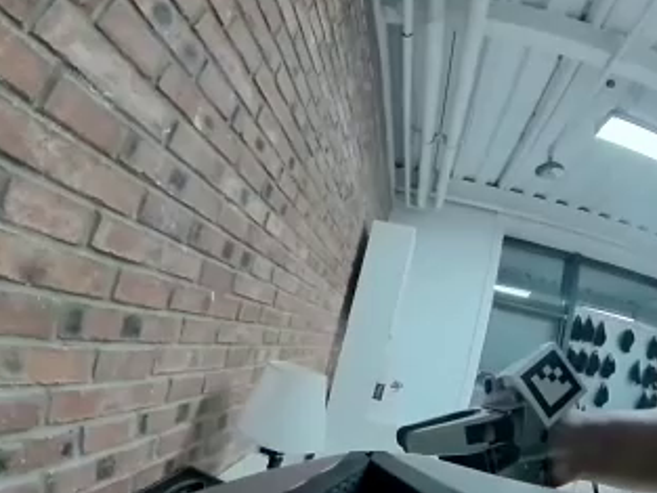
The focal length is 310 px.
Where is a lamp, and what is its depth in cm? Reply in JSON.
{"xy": [286, 410], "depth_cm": 65.9}
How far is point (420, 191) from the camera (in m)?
2.694
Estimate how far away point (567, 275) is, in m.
3.254
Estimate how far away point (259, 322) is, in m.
0.871
